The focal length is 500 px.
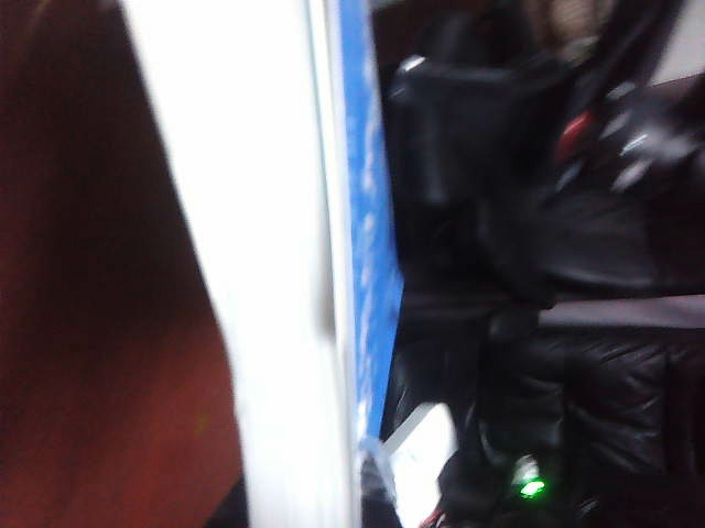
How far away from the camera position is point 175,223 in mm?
271

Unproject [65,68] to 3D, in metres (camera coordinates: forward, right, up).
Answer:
(0.224, -0.132, 0.088)

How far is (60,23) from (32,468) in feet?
0.631

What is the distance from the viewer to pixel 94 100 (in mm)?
236

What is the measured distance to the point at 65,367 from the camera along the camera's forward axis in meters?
0.223

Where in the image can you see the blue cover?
(369, 242)

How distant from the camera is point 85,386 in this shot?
0.753ft

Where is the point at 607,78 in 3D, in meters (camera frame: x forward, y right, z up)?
(0.227, 0.111, 0.084)

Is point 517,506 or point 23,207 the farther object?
point 517,506

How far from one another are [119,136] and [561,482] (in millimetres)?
454

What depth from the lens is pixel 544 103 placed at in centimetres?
23.8

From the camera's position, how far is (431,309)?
1.346 m

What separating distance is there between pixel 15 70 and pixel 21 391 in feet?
0.434

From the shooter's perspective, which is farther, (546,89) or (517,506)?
(517,506)

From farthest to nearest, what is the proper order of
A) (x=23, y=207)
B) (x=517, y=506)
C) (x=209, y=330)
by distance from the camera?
(x=517, y=506) > (x=209, y=330) > (x=23, y=207)

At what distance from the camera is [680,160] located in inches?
10.18

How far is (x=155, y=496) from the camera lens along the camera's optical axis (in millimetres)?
256

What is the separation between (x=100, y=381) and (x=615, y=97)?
0.894 feet
